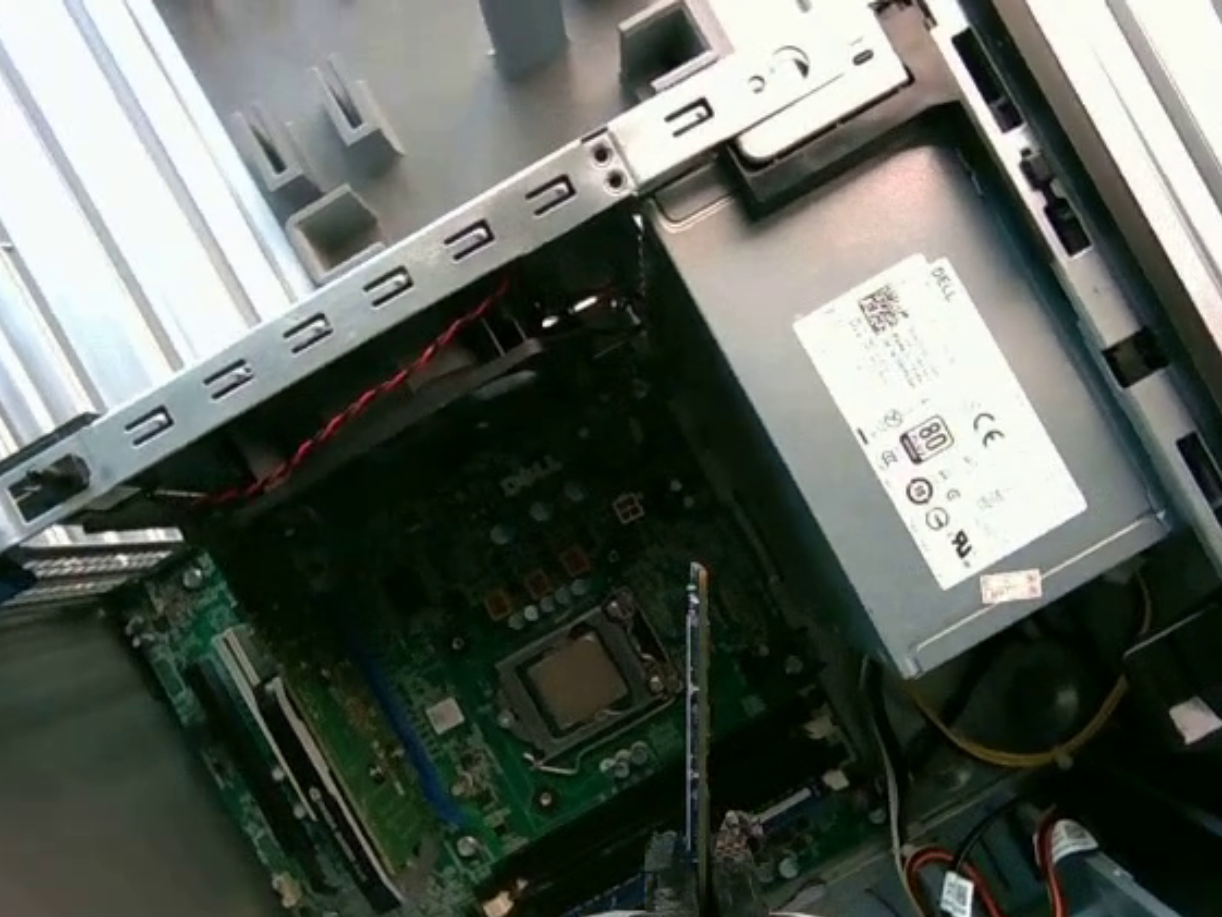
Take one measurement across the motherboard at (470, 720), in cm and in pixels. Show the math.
Real size ~ 24.7 cm
Opposite edges: (240, 825), (774, 583)
Size in the image = sqrt((774 - 240)**2 + (825 - 583)**2) = 586 px
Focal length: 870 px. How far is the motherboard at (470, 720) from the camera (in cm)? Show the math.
Depth = focal length * real size / size in the image = 870 * 24.7 / 586 = 36.7 cm
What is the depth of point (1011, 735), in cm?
37.0
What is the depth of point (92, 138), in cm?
37.3
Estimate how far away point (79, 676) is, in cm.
32.8
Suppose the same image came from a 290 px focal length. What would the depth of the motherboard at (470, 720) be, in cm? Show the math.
Depth = focal length * real size / size in the image = 290 * 24.7 / 586 = 12.2 cm
